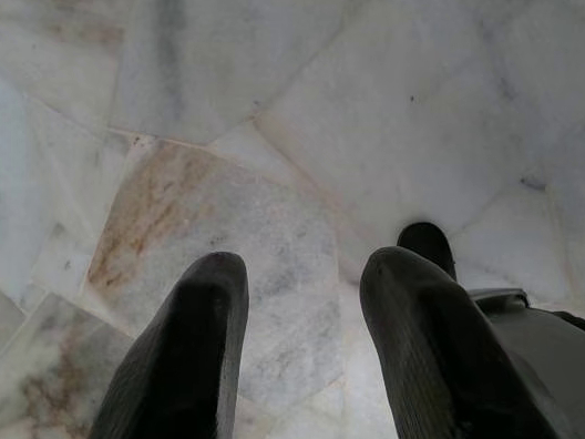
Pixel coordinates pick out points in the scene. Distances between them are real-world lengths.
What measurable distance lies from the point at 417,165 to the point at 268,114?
22.5cm

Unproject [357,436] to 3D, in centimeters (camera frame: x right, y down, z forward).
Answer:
(9.5, 31.8, 66.0)

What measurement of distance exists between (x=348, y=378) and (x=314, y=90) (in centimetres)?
42.1

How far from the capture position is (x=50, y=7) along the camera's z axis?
0.740m

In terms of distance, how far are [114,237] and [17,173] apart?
0.215 m

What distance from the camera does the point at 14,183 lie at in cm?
76.0

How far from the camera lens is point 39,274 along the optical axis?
2.471 ft

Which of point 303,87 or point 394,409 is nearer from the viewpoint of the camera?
point 394,409

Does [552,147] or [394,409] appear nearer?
[394,409]

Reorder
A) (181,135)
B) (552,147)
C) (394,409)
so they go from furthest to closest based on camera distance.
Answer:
(181,135) → (552,147) → (394,409)

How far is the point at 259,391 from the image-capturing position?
684mm

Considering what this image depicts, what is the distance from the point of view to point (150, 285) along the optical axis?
713 millimetres

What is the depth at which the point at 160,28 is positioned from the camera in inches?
27.70

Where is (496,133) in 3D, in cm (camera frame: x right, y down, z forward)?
(27.6, -11.6, 63.0)

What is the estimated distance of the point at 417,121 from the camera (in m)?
0.642

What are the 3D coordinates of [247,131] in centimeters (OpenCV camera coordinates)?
(-6.7, -13.1, 68.1)

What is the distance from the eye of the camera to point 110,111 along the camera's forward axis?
0.720 metres

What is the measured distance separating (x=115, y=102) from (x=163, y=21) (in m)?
0.145

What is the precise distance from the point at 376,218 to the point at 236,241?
208 millimetres

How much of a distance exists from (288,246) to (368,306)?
1.879ft

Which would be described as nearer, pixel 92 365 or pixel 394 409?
pixel 394 409

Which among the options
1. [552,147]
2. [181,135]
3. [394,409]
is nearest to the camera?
[394,409]

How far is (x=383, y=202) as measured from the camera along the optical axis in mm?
650
